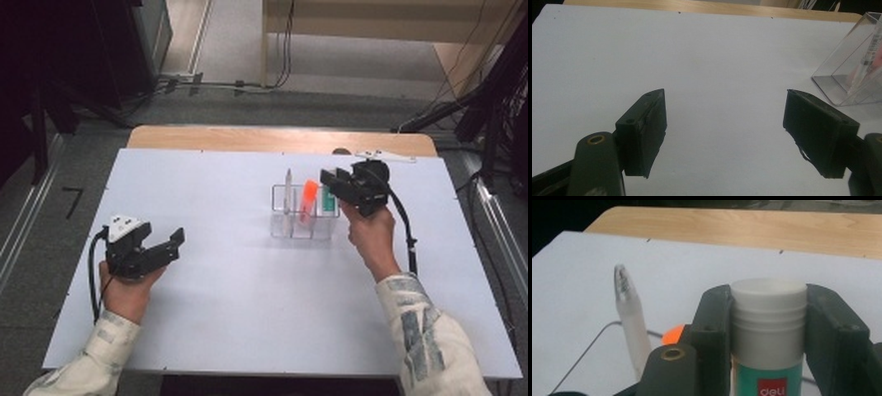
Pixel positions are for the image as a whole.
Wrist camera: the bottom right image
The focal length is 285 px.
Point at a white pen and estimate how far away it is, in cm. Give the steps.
Location: (630, 317)
Edge pixels: (622, 323), (643, 318)
Apparent size = √((643 - 622)² + (323 - 318)²) = 22 px
Actual size ≈ 1.0 cm
Depth = focal length · actual size / apparent size = 285 · 1.0 / 22 = 13.0 cm
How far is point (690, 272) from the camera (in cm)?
33.6
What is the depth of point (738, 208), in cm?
158.0
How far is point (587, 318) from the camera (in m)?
0.331
